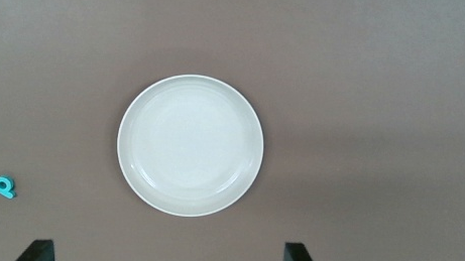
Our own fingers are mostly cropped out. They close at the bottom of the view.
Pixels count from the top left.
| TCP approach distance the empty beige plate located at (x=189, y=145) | 383 millimeters |
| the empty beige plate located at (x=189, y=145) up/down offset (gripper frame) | down by 36 millimeters |
